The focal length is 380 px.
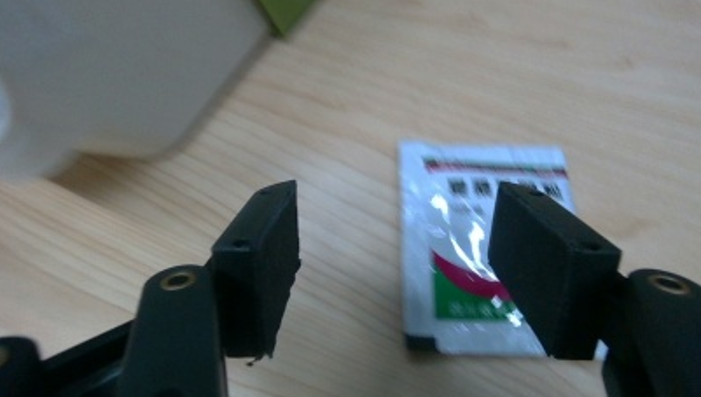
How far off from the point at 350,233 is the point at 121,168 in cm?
10.2

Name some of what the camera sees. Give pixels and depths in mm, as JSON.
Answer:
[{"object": "sachet", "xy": [464, 247], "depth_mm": 134}, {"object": "green lid", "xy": [285, 2], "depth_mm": 188}, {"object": "box wall", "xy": [100, 63], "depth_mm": 118}]

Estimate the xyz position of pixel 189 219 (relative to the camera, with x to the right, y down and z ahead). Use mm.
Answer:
(-63, 8, 150)

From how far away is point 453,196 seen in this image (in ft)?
0.473

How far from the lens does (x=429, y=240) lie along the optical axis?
137mm

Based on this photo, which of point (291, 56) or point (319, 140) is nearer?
point (319, 140)

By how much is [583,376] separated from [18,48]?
0.186 m

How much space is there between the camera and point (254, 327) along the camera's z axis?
71 millimetres

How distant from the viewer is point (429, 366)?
0.122 meters

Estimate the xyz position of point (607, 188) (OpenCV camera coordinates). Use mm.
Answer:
(107, -4, 155)

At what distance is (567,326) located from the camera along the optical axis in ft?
0.231

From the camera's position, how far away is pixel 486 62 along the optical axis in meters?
0.195

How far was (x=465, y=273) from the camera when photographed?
0.130m

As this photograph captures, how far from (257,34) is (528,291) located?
6.68 inches

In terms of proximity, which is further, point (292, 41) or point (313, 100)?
point (292, 41)

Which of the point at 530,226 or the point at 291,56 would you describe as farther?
the point at 291,56

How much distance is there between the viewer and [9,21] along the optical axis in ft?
0.305

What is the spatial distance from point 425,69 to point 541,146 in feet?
0.224
